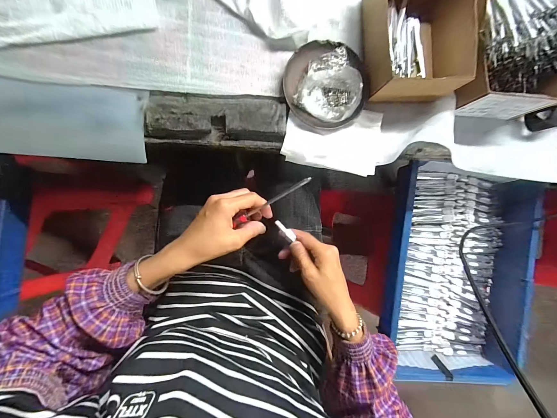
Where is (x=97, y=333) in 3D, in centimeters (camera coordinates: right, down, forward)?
(-19.6, 13.5, 26.9)

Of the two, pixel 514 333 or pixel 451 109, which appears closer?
pixel 451 109

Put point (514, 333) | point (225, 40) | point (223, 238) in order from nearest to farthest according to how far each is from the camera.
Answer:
point (223, 238), point (225, 40), point (514, 333)

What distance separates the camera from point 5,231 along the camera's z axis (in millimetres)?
398

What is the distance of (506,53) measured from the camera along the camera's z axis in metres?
0.30

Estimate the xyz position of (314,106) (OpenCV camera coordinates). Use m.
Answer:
(0.047, -0.135, 0.329)

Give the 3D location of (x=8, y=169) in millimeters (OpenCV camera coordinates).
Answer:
(-415, -61, 382)

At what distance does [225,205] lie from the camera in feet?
0.99

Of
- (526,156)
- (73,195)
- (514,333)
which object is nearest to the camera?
(526,156)

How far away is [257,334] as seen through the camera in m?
0.35

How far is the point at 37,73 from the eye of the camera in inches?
12.11

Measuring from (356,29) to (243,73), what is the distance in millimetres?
175

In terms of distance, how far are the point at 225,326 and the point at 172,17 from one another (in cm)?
41.7

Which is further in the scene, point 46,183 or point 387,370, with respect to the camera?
point 46,183

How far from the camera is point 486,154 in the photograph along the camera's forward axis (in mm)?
387

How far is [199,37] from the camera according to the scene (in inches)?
13.13

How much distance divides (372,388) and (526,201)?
1.573 feet

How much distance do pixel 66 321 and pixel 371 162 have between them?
1.385 feet

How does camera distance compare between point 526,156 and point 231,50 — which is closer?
point 231,50

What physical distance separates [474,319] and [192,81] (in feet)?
2.38

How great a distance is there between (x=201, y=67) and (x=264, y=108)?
10.2cm

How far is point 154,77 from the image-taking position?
0.33m

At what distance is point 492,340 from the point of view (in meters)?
0.55
